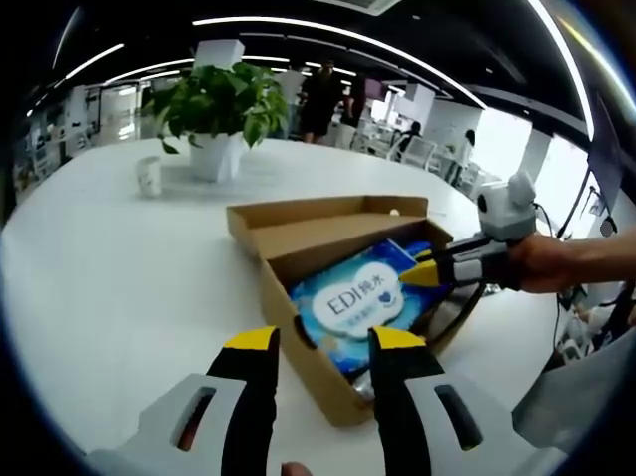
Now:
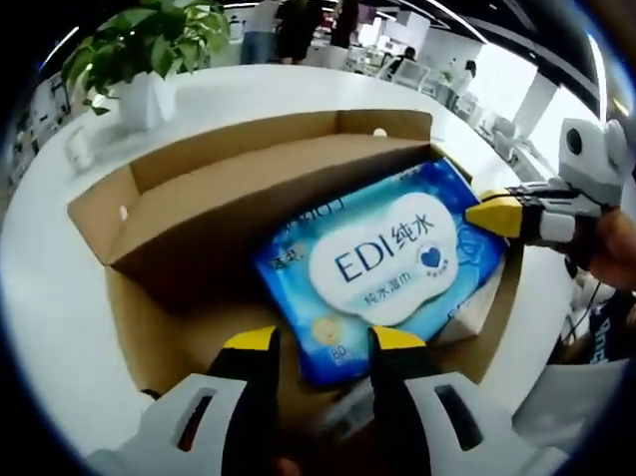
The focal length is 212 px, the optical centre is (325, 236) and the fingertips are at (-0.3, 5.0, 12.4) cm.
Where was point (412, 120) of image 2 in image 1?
[416, 203]
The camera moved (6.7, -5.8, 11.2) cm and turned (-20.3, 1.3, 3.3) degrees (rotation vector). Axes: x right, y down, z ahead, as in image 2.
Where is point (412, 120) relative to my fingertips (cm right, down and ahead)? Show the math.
In image 1: (416, 203)
Lens distortion: too large to triangulate
Depth ≈ 20.9 cm
Right of the camera ≈ 10.3 cm
Down from the camera ≈ -13.8 cm
From the fingertips = (right, down, depth) - fingertips = (10.3, -13.8, 20.9) - (-0.3, 5.0, 12.4) = (10.6, -18.8, 8.5) cm
Between the fingers? no
